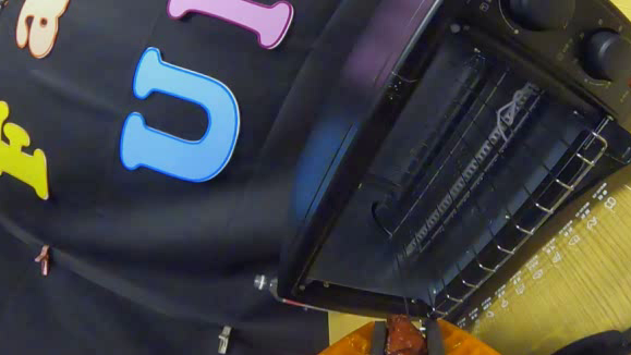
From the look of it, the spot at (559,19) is 13.6 centimetres from the camera.
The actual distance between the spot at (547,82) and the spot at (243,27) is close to 69.7 centimetres.
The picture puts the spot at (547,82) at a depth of 17.1 centimetres.
